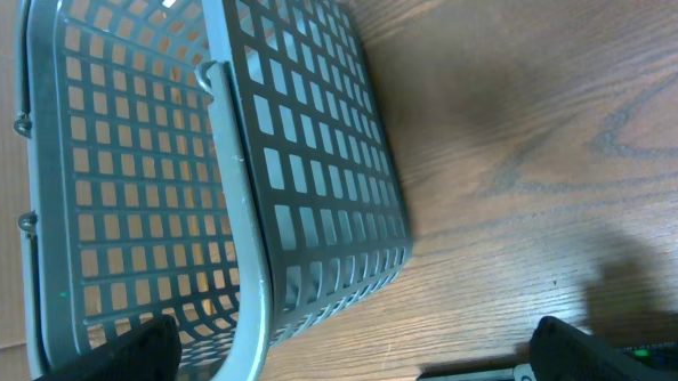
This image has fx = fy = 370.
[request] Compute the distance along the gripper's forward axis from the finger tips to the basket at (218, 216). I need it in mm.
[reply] about 356mm
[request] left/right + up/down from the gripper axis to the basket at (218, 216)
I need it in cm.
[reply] left 17cm, down 15cm
